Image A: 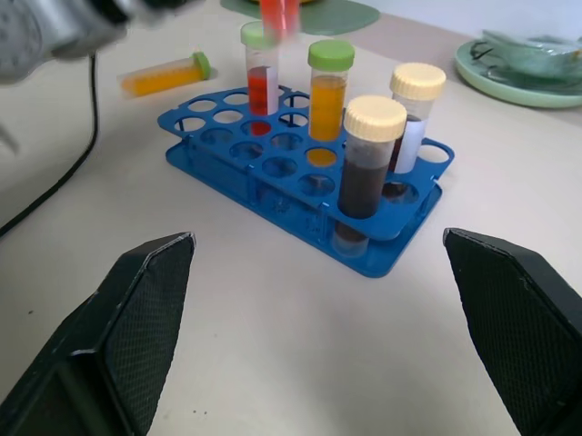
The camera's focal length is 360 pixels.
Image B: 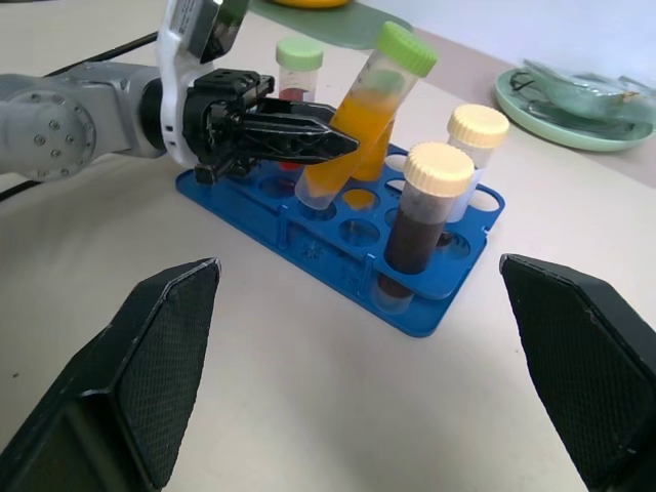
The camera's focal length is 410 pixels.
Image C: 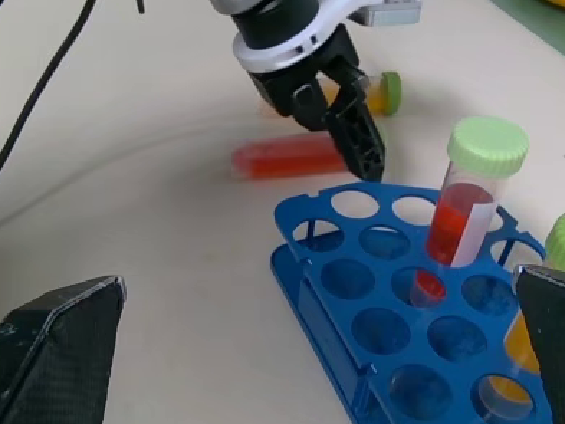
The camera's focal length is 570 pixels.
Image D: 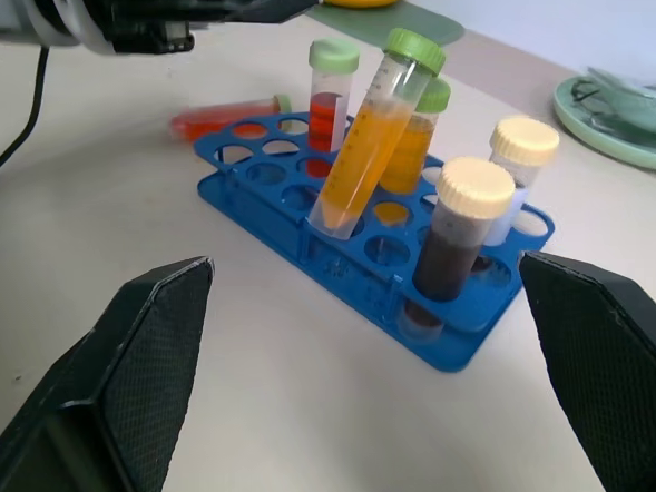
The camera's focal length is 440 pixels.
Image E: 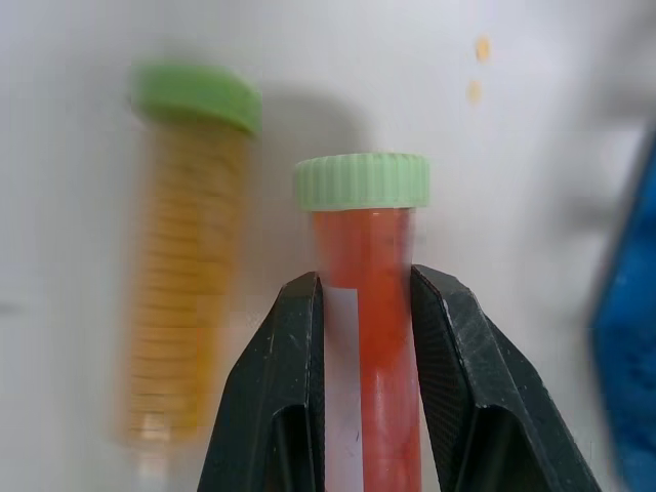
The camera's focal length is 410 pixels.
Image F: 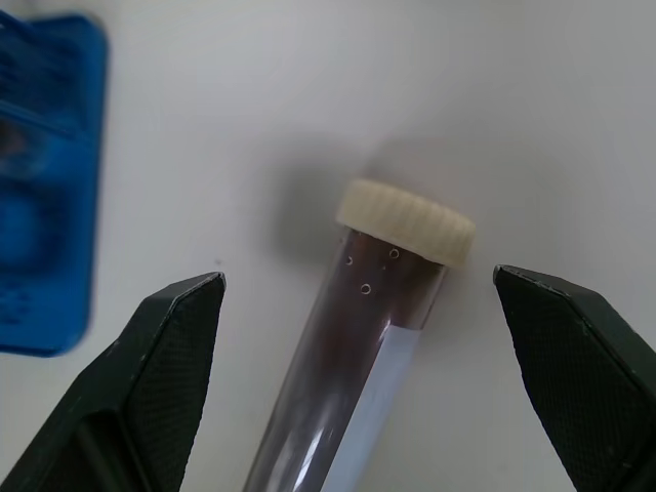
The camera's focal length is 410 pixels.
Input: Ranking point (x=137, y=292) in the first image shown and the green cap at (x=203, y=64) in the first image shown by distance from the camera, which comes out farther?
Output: The green cap at (x=203, y=64) in the first image shown is more distant.
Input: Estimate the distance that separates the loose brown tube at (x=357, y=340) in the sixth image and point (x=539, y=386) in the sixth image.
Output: Roughly 42 mm in a straight line.
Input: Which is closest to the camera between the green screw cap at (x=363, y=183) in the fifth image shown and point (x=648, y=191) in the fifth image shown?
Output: The green screw cap at (x=363, y=183) in the fifth image shown.
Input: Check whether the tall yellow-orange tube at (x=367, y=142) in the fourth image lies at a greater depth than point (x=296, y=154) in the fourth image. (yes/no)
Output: no
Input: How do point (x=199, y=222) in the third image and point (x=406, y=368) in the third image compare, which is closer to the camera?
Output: Looks like point (x=406, y=368) in the third image.
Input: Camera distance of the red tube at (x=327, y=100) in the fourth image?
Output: The camera is 307 mm from the red tube at (x=327, y=100) in the fourth image.
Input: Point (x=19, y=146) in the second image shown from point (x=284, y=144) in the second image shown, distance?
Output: The distance is about 146 mm.
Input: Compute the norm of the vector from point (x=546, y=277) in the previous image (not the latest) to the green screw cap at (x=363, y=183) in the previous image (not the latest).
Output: Estimated: 87 mm.
